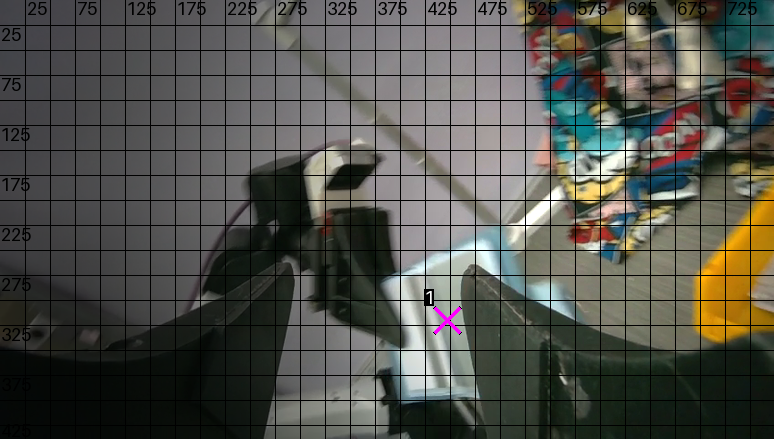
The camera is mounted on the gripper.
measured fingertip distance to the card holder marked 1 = 15 centimeters
